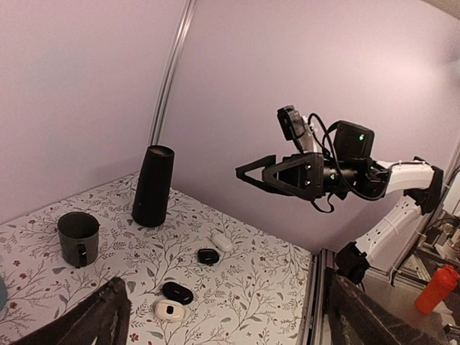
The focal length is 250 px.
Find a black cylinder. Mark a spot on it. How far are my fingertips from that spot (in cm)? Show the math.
Where the fingertips would meet: pixel (228, 293), depth: about 9.4 cm
Black cylinder: pixel (152, 192), depth: about 59.9 cm
Forward = object depth - fingertip depth = 59.9 - 9.4 = 50.5 cm
Right of the fingertips: about -19.0 cm
Down from the fingertips: about 0.6 cm
Distance = sqrt(forward^2 + right^2 + down^2) = sqrt(50.5^2 + (-19.0)^2 + 0.6^2) = 54.0 cm
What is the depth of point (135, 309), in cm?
39.0
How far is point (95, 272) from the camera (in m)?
0.434
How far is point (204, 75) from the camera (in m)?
0.807
